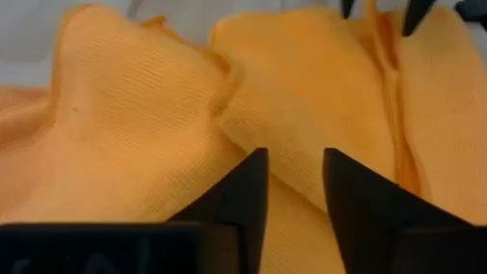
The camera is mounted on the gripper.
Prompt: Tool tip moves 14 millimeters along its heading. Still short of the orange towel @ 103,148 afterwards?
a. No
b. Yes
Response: b. Yes

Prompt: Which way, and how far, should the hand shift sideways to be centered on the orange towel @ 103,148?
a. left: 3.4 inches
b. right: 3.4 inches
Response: a. left: 3.4 inches

